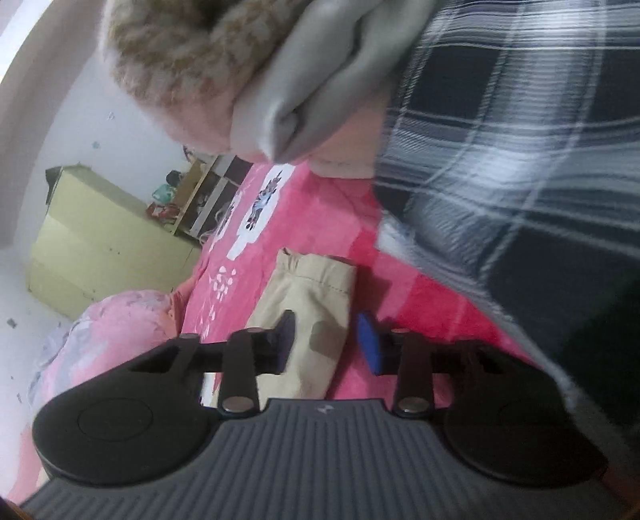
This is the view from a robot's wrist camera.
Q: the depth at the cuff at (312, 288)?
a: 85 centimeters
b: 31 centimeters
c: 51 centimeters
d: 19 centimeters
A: d: 19 centimeters
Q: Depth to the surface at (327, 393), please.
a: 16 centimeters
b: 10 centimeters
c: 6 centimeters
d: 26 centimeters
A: a: 16 centimeters
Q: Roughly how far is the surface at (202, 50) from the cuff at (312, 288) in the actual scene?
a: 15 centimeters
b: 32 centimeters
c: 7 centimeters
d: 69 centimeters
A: a: 15 centimeters
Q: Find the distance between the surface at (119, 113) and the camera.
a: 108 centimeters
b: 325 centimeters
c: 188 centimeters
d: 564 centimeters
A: c: 188 centimeters
